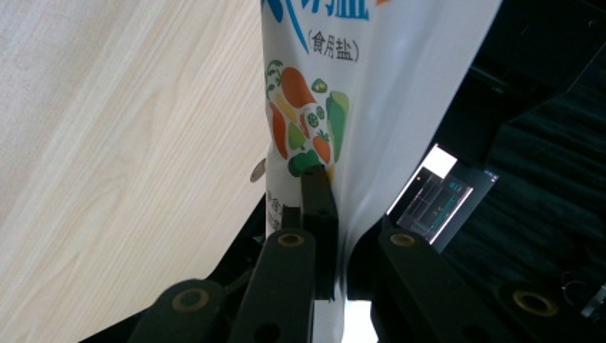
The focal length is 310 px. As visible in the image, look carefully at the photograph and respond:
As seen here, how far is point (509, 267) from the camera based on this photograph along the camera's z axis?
1485 mm

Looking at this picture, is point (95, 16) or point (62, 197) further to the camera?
point (62, 197)

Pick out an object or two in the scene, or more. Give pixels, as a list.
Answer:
- bag [342, 106]

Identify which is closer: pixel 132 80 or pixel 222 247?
pixel 132 80

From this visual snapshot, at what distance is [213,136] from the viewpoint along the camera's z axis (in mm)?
333

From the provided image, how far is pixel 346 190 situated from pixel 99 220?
26.1 centimetres

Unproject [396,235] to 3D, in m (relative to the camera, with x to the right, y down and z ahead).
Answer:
(0.022, 0.015, 0.072)

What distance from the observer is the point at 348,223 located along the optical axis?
8.0 cm

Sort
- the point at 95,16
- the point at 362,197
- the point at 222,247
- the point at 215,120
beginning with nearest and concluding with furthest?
the point at 362,197, the point at 95,16, the point at 215,120, the point at 222,247

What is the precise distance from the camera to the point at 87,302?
1.051ft

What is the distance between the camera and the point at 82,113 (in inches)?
7.66

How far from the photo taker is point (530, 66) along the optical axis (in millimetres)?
1015

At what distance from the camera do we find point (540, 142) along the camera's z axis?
138.6cm

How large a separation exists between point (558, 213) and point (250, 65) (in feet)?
5.468

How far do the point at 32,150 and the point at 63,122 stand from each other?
0.024 meters

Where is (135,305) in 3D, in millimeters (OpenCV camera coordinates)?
(-225, 180, 415)

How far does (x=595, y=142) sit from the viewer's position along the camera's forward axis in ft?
4.429

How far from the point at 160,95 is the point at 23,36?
0.093 m
